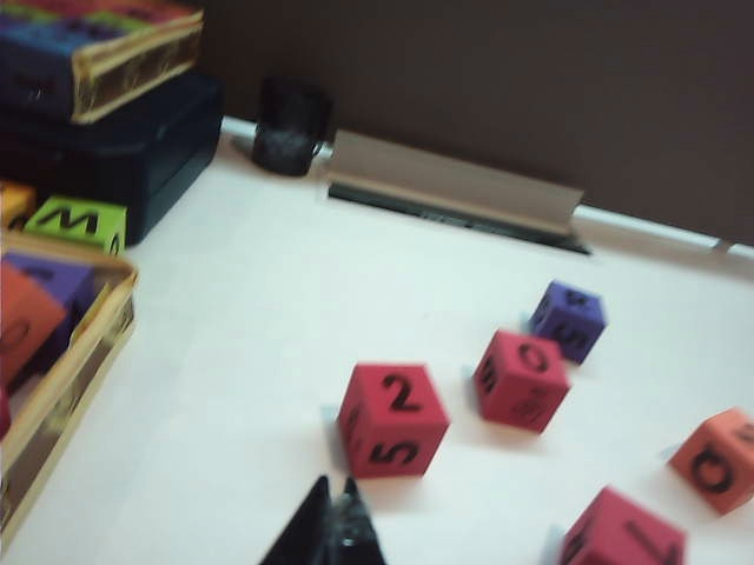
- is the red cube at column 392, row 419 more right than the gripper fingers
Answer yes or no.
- Yes
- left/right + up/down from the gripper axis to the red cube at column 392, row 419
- 0.01 m right, 0.14 m down
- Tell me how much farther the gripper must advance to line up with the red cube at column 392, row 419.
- 0.17 m
